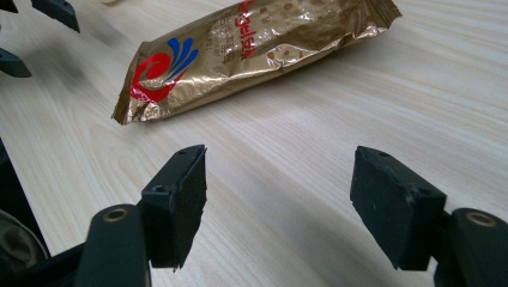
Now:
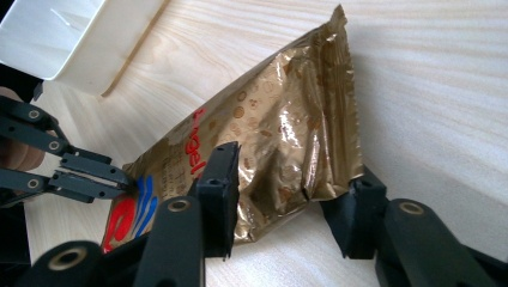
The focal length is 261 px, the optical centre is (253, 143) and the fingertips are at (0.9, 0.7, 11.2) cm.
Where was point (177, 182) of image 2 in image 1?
[224, 42]
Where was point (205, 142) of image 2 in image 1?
[256, 20]
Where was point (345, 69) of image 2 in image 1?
out of view
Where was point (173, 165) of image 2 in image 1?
[220, 32]
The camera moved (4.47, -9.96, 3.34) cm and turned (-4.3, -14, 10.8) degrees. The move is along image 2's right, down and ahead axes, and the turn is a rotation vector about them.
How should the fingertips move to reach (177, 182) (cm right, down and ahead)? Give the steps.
Match in image 1: (224, 42)
Lens distortion: small
Without the rotation = (224, 42) rotated by (4.3, 14, -10.8) degrees = (267, 21)
Shift in y = 21 - 182 = -161 px
Pixels from centre = 21 - 143 = -122 px
Depth = (focal length · move down - pixels from centre · move ahead) / shift = (261 · (-9.96) - (-122) · 3.34) / (-161) = (-2599.56 - (-407.48)) / (-161) = -2192.08 / (-161) = 13.6 cm
Right of the camera = (x - centre x) · depth / focal length = (177 - 253) · 13.6 / 261 = -4.0 cm
Down from the camera = (y - centre y) · depth / focal length = (182 - 143) · 13.6 / 261 = 2.0 cm
From the fingertips = (right, down, depth) - fingertips = (-4.0, 2.0, 13.6) - (0.9, 0.7, 11.2) = (-4.9, 1.3, 2.4) cm
If I closed now, would that point be between the fingertips? no
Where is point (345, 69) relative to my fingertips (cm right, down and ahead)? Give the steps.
Match in image 1: out of view, so can't triangulate
Estimated depth ≈ 8.5 cm
Right of the camera = (x - centre x) · depth / focal length = (345 - 253) · 8.5 / 261 = 3.0 cm
Down from the camera = (y - centre y) · depth / focal length = (69 - 143) · 8.5 / 261 = -2.4 cm
From the fingertips = (right, down, depth) - fingertips = (3.0, -2.4, 8.5) - (0.9, 0.7, 11.2) = (2.1, -3.1, -2.7) cm
If I closed now, would that point be between the fingertips? no
